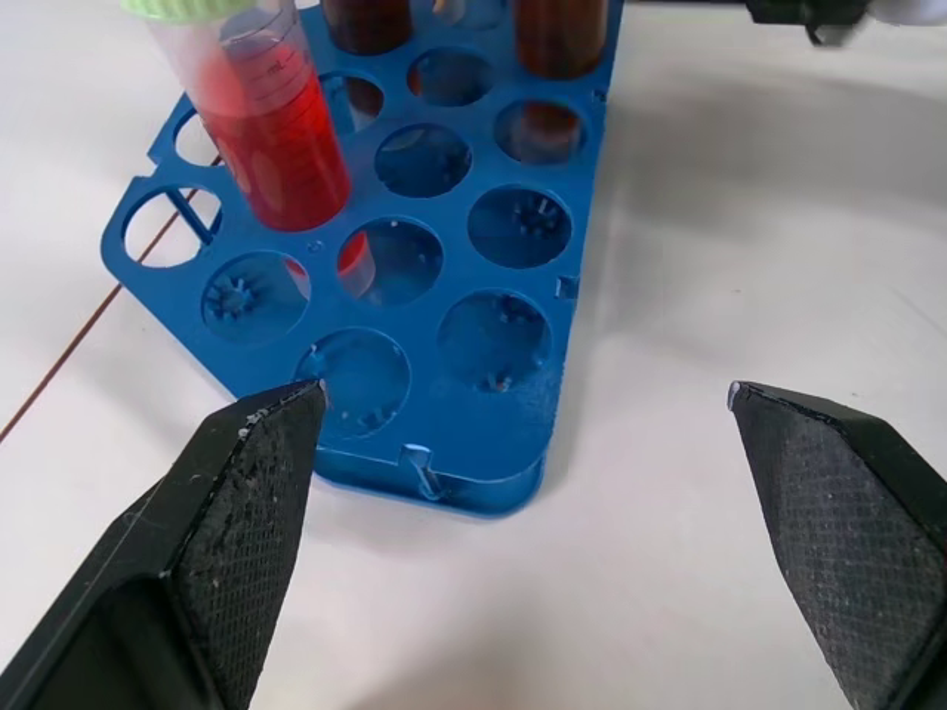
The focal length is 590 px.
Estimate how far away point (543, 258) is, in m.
0.171
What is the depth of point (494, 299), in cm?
16.7
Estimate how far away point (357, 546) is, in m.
0.169
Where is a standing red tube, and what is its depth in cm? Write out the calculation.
Position in the image: (280, 141)
Endpoints: (203, 125), (310, 58)
Span in pixels = sqrt((310 - 203)**2 + (125 - 58)**2) = 126 px
True span ~ 2.7 cm
Depth = focal length * true span / span in pixels = 590 * 2.7 / 126 = 12.6 cm
